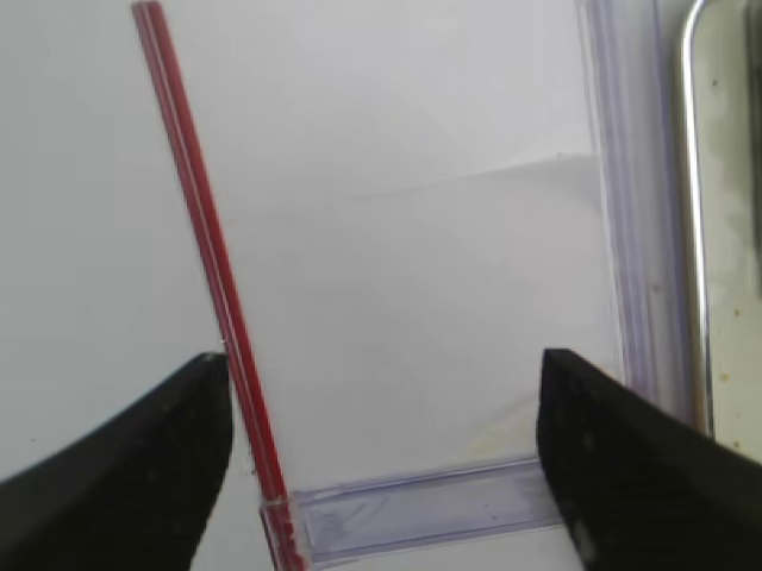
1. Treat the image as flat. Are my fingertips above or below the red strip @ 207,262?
Below.
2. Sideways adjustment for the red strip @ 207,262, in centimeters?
7.1 centimeters to the left.
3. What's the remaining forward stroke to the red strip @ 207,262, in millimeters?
About 120 millimeters.
